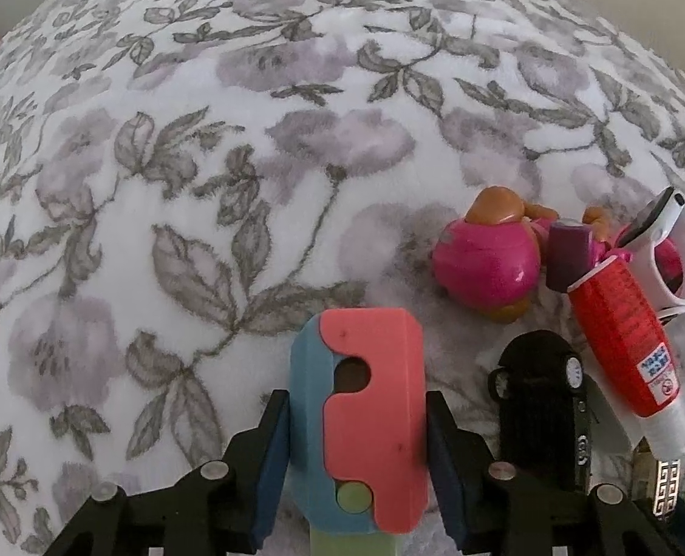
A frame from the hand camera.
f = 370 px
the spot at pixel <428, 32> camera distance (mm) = 201
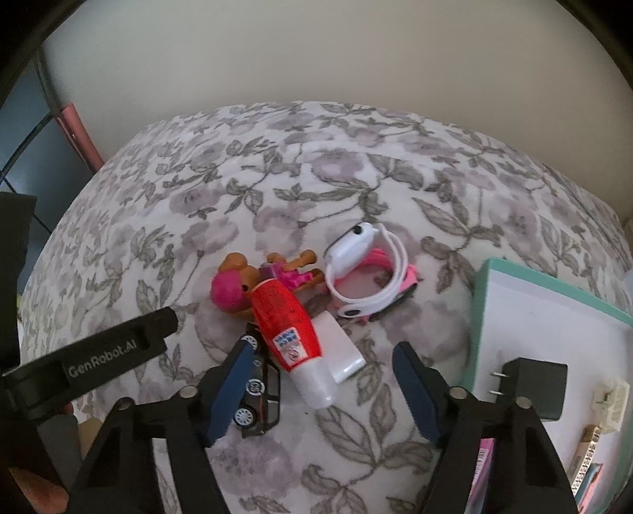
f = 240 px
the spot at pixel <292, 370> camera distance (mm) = 115
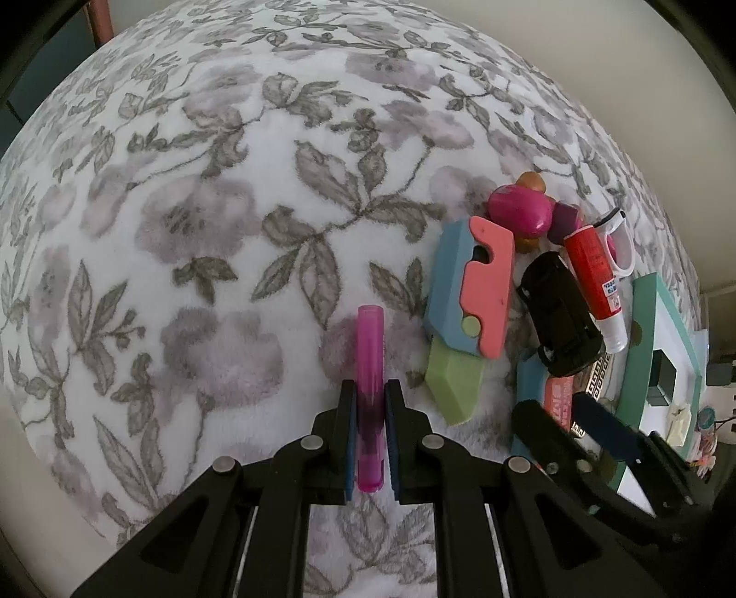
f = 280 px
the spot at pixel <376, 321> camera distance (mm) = 115
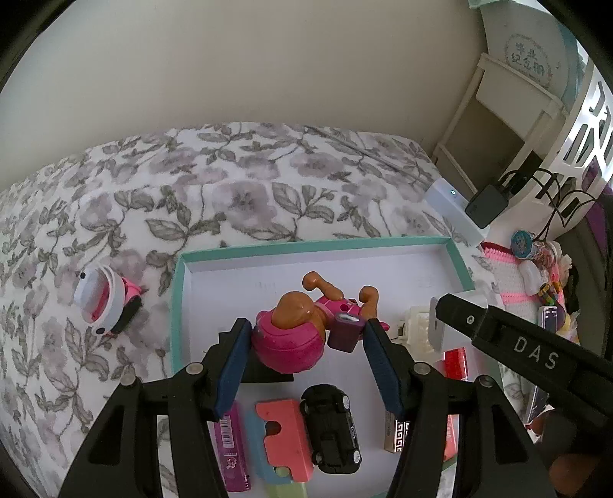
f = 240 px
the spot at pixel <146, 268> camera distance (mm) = 196
